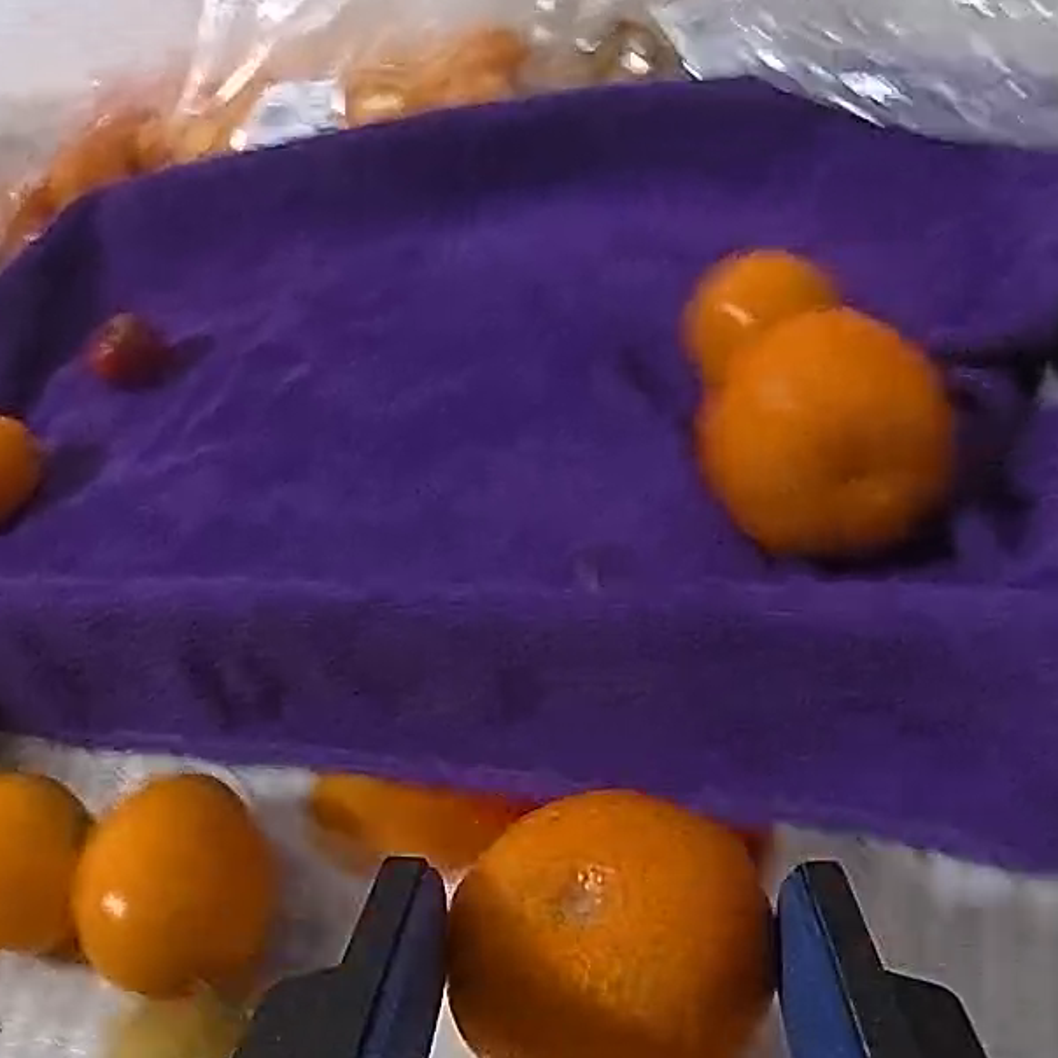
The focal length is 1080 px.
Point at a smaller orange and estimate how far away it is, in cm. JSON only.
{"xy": [0, 841], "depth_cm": 15.9}
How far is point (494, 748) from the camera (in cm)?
17.0
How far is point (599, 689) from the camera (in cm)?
15.7
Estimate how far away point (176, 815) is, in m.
0.156
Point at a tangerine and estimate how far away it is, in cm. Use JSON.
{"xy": [829, 423], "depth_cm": 16.7}
